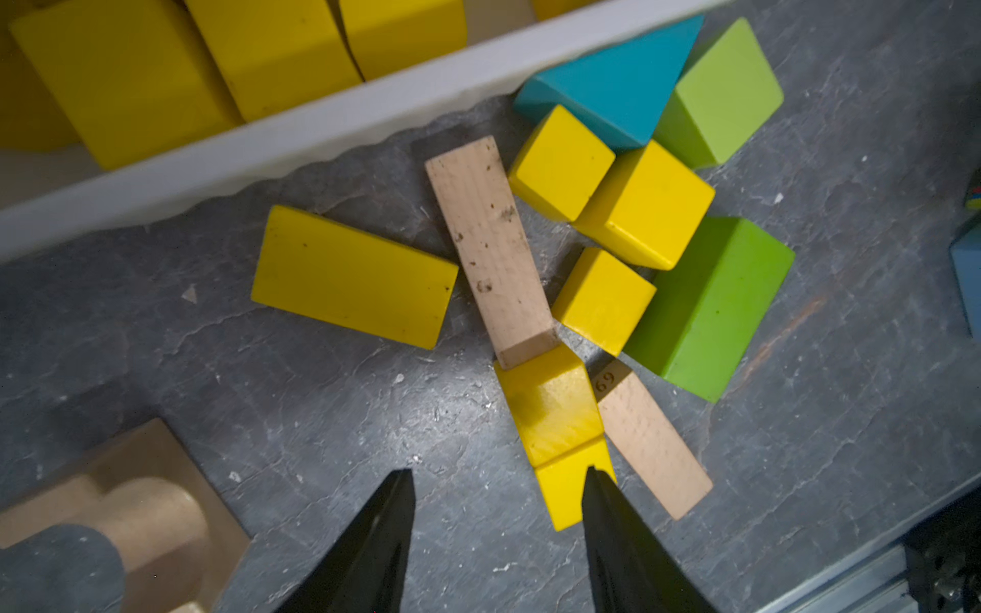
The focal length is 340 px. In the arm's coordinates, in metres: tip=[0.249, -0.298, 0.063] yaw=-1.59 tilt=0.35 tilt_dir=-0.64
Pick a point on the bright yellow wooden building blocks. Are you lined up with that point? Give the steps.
Bright yellow wooden building blocks: pixel (562, 493)
Where the gripper would land: (470, 404)
Gap right in the picture ~ 0.030 m
Gap up in the picture ~ -0.023 m
Picture right, in the arm's axes = (cos(yaw), sin(yaw)) = (cos(-1.59), sin(-1.59)) = (-0.019, -1.000)
Picture up, in the arm's axes = (-sin(yaw), cos(yaw)) = (1.000, -0.019)
Move = gap right * picture right + gap up * picture up = 0.030 * (-0.019, -1.000) + (-0.023) * (1.000, -0.019) = (-0.024, -0.030) m
New position = tip + move = (0.249, -0.298) + (-0.024, -0.030) = (0.225, -0.328) m
Distance to move = sqrt((-0.024)**2 + (-0.030)**2) = 0.038 m
Lined up (within 0.02 m)? 0.038 >= 0.02, so no
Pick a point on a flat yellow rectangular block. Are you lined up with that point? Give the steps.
Flat yellow rectangular block: pixel (353, 276)
Where the gripper would land: (470, 404)
Gap right in the picture ~ -0.039 m
Gap up in the picture ~ 0.054 m
Picture right, in the arm's axes = (cos(yaw), sin(yaw)) = (cos(-1.59), sin(-1.59)) = (-0.019, -1.000)
Picture up, in the arm's axes = (-sin(yaw), cos(yaw)) = (1.000, -0.019)
Move = gap right * picture right + gap up * picture up = -0.039 * (-0.019, -1.000) + 0.054 * (1.000, -0.019) = (0.055, 0.038) m
New position = tip + move = (0.249, -0.298) + (0.055, 0.038) = (0.304, -0.260) m
Distance to move = sqrt(0.055**2 + 0.038**2) = 0.067 m
Lined up (within 0.02 m)? 0.067 >= 0.02, so no
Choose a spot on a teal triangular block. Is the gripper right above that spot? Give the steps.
Teal triangular block: pixel (611, 79)
Where the gripper would land: (470, 404)
Gap right in the picture ~ 0.040 m
Gap up in the picture ~ 0.108 m
Picture right, in the arm's axes = (cos(yaw), sin(yaw)) = (cos(-1.59), sin(-1.59)) = (-0.019, -1.000)
Picture up, in the arm's axes = (-sin(yaw), cos(yaw)) = (1.000, -0.019)
Move = gap right * picture right + gap up * picture up = 0.040 * (-0.019, -1.000) + 0.108 * (1.000, -0.019) = (0.107, -0.042) m
New position = tip + move = (0.249, -0.298) + (0.107, -0.042) = (0.356, -0.340) m
Distance to move = sqrt(0.107**2 + (-0.042)**2) = 0.115 m
Lined up (within 0.02 m)? 0.115 >= 0.02, so no
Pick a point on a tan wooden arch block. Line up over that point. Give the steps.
Tan wooden arch block: pixel (143, 504)
Where the gripper would land: (470, 404)
Gap right in the picture ~ -0.114 m
Gap up in the picture ~ -0.018 m
Picture right, in the arm's axes = (cos(yaw), sin(yaw)) = (cos(-1.59), sin(-1.59)) = (-0.019, -1.000)
Picture up, in the arm's axes = (-sin(yaw), cos(yaw)) = (1.000, -0.019)
Move = gap right * picture right + gap up * picture up = -0.114 * (-0.019, -1.000) + (-0.018) * (1.000, -0.019) = (-0.016, 0.114) m
New position = tip + move = (0.249, -0.298) + (-0.016, 0.114) = (0.233, -0.184) m
Distance to move = sqrt((-0.016)**2 + 0.114**2) = 0.115 m
Lined up before the move (within 0.02 m)? 0.115 >= 0.02, so no
